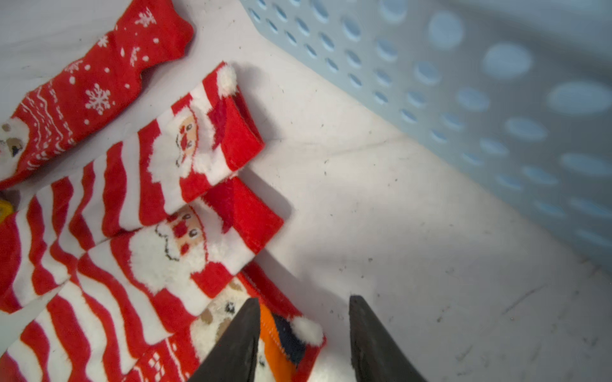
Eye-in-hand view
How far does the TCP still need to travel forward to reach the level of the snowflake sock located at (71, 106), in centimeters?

12.8 cm

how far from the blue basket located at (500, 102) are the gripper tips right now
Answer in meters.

0.097 m

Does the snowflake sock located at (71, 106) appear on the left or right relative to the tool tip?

Left

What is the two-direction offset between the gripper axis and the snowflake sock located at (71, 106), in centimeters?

Left 19.9 cm / up 6.3 cm

